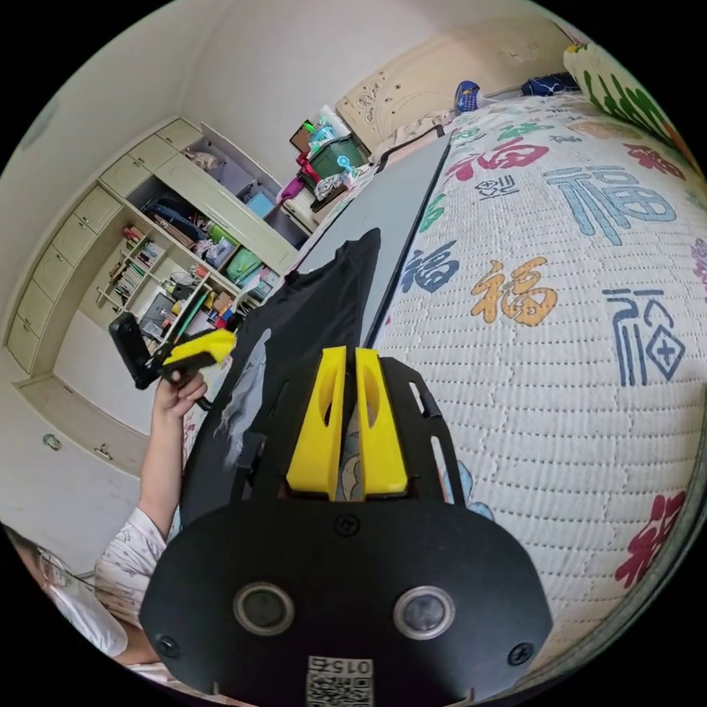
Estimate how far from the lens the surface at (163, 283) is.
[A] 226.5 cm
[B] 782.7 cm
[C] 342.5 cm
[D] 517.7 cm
[A]
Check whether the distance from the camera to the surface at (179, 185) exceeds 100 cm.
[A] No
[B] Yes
[B]
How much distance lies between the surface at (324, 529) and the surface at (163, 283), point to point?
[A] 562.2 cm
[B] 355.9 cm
[B]
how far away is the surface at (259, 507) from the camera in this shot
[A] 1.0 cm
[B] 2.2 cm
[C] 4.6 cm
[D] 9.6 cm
[C]
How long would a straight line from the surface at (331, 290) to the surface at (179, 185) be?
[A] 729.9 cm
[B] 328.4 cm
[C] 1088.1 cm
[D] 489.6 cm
[B]
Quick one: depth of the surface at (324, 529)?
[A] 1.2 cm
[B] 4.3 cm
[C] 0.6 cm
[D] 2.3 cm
[B]
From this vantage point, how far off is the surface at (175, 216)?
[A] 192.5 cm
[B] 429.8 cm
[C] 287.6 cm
[A]
